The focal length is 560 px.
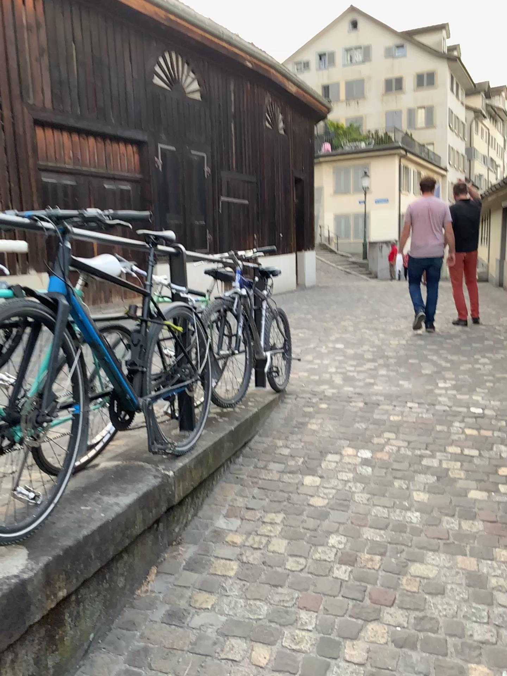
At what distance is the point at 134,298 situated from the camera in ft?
7.81

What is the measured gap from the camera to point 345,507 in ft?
8.95

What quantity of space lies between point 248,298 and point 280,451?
3.86ft

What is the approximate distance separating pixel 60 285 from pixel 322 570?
4.89ft

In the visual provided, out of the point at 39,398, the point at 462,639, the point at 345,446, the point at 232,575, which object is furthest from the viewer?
the point at 345,446

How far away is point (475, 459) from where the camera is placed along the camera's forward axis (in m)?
3.16

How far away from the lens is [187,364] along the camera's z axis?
2775 millimetres

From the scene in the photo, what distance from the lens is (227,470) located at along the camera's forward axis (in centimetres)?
316

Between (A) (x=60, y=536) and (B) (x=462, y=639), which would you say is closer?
(A) (x=60, y=536)

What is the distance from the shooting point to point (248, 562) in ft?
7.66

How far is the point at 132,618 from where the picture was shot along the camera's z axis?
2066 mm

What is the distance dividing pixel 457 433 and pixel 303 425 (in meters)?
0.97

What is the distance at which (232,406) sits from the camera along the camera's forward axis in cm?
345

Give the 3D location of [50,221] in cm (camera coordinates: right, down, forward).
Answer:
(-64, -36, 177)

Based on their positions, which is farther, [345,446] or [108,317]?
[345,446]

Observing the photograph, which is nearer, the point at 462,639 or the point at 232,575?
the point at 462,639

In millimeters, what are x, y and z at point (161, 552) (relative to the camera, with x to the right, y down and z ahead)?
(-403, 930, 2430)

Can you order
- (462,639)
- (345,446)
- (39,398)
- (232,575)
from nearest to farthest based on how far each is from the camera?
1. (39,398)
2. (462,639)
3. (232,575)
4. (345,446)

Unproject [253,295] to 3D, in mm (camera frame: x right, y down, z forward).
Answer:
(-8, -289, 4051)

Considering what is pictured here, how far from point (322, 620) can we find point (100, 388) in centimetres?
115

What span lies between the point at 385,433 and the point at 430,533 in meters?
1.13

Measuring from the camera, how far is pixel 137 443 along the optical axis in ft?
8.90

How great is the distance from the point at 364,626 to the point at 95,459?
1250 millimetres
